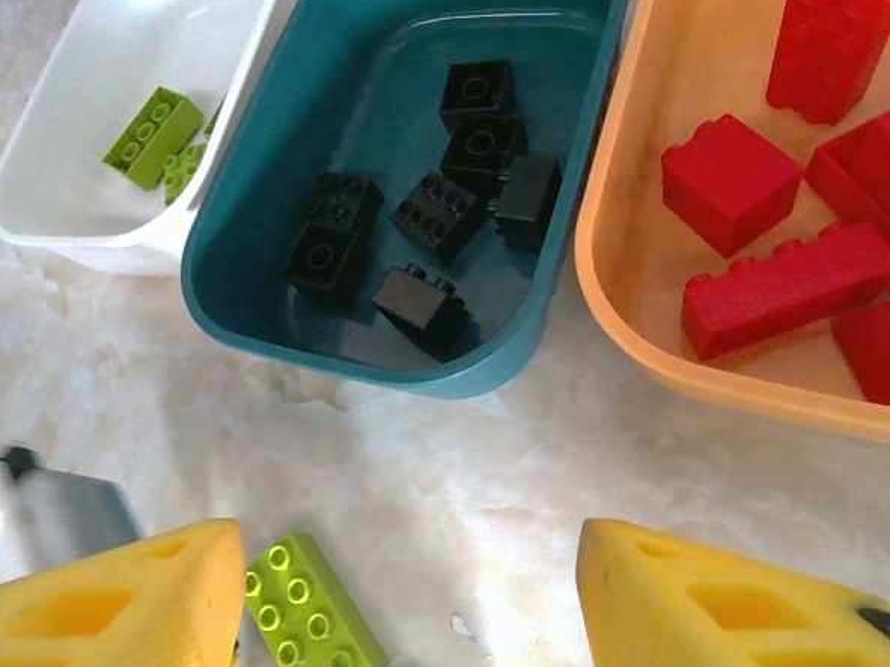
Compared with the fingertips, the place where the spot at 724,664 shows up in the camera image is lower.
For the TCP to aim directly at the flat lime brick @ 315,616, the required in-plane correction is 36 millimeters left and 128 millimeters down.
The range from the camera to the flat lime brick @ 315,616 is 228 millimeters.
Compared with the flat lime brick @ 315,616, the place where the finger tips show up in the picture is higher.
